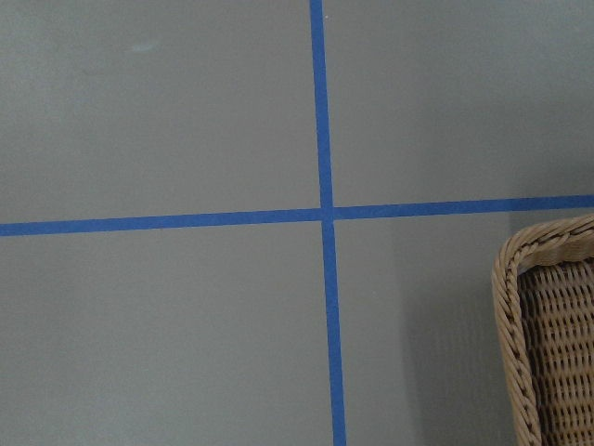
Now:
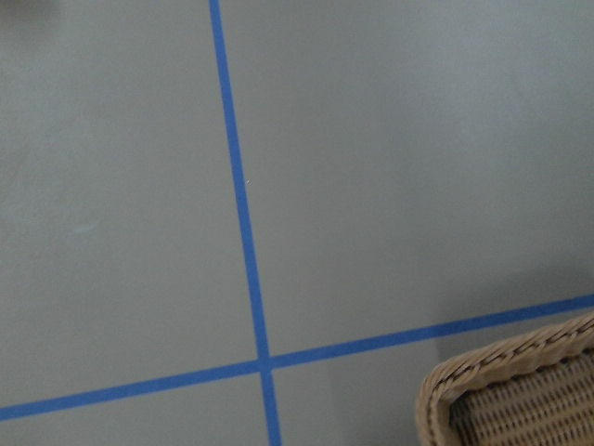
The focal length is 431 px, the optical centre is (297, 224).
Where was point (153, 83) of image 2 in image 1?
out of view
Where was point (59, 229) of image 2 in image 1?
[118, 44]
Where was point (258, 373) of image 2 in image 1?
[320, 222]
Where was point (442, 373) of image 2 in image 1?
[527, 237]
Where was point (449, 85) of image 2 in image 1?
out of view
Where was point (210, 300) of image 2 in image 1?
[276, 141]
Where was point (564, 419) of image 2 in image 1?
out of view
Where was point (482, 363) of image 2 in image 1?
[571, 233]
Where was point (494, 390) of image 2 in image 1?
[564, 269]
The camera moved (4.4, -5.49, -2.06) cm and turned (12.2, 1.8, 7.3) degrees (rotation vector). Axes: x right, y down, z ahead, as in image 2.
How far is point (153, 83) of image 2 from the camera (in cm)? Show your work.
Same point in image 1: out of view, so can't triangulate
Estimated depth: about 42.6 cm
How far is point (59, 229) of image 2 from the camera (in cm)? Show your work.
Same point in image 1: (118, 44)
Lens distortion: small
Without the rotation = (118, 44) rotated by (-12.2, -1.8, -7.3) degrees = (98, 166)
Disparity in y = 166 - 229 = -63 px
Pixels from centre = 166 - 224 = -58 px
Depth = (focal length * move down - pixels from centre * move ahead) / disparity = (431 * (-5.49) - (-58) * (-2.06)) / (-63) = (-2366.19 - 119.48) / (-63) = -2485.67 / (-63) = 39.5 cm
